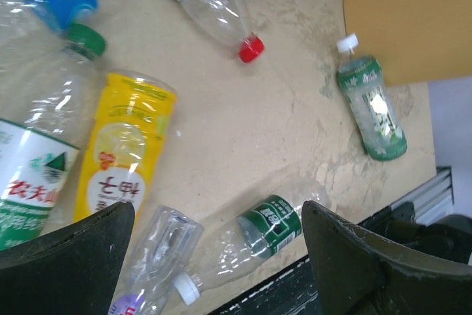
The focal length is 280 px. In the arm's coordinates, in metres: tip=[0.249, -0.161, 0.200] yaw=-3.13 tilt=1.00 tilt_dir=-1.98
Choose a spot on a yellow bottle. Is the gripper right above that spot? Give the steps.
Yellow bottle: pixel (139, 98)
Going straight down, the gripper lands at: (146, 190)
Gap right in the image: about -0.012 m
Gap up in the image: about 0.080 m
Image right, in the arm's axes = (cos(yaw), sin(yaw)) = (cos(-3.13), sin(-3.13)) = (-1.000, -0.012)
Image up, in the arm's axes = (-sin(yaw), cos(yaw)) = (0.012, -1.000)
Move = gap right * image right + gap up * image up = -0.012 * (-1.000, -0.012) + 0.080 * (0.012, -1.000) = (0.013, -0.080) m
Goal = tip + move = (0.249, -0.161) + (0.013, -0.080) = (0.262, -0.241) m
Length of the move = sqrt(0.013^2 + (-0.080)^2) = 0.081 m
Lined up (within 0.02 m)? 0.081 >= 0.02, so no
